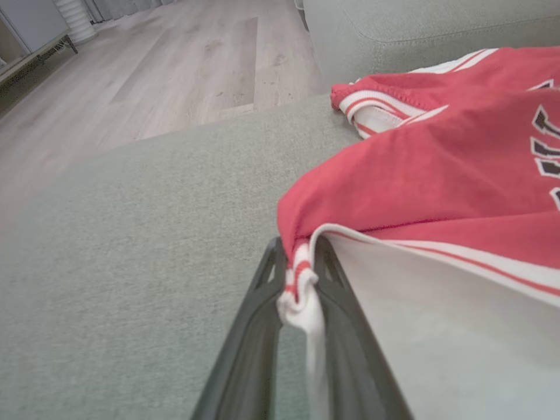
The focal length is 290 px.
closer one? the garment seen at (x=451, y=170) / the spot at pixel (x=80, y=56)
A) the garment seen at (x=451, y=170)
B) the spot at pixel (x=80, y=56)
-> A
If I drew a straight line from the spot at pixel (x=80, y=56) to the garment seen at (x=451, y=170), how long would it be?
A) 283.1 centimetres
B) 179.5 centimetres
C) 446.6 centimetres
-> A
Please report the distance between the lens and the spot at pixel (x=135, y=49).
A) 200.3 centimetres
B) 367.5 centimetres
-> A
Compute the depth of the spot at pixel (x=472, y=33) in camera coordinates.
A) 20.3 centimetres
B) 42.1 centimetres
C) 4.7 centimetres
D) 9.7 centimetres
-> B
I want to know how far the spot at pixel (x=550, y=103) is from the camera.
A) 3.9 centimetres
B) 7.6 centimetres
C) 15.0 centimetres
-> C
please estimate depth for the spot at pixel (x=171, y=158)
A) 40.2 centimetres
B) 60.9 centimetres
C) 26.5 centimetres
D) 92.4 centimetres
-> C
